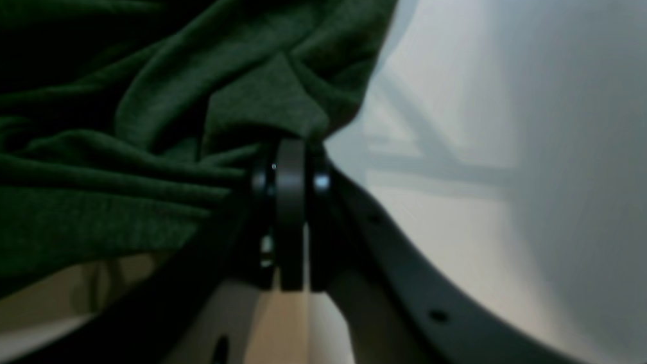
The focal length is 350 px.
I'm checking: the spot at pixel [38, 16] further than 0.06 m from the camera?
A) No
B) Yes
B
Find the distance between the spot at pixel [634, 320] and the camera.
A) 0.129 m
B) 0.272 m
A
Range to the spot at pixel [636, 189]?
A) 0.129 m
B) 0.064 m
A
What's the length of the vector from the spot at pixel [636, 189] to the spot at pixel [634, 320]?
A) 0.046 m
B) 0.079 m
A
